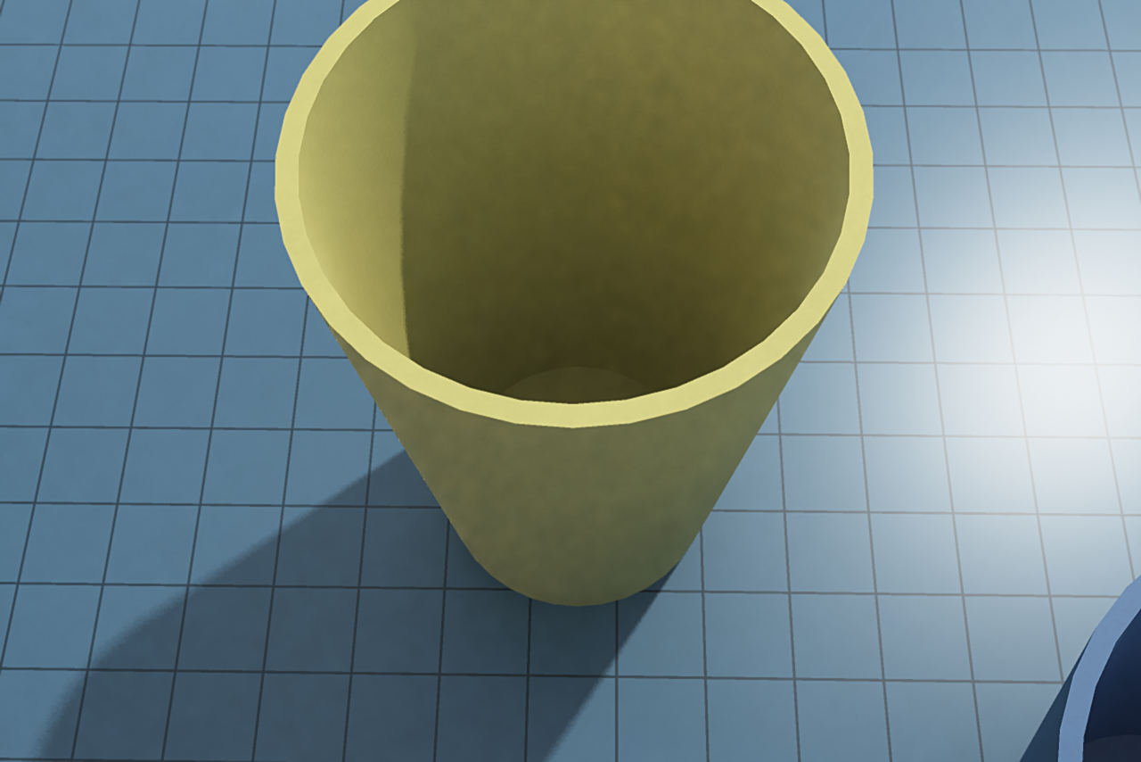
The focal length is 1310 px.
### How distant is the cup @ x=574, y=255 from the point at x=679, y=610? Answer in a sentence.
My estimate is 7.3 cm.

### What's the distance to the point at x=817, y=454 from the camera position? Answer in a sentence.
The depth is 27.2 cm.

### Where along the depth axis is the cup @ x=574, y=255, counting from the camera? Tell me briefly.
Looks like 24.5 cm.

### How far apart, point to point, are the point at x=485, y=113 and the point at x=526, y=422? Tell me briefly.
Roughly 7.4 cm in a straight line.

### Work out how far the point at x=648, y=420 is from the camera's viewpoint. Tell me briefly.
Maybe 15.3 cm.

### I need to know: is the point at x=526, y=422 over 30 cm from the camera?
no

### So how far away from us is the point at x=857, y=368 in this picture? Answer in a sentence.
The depth is 28.1 cm.

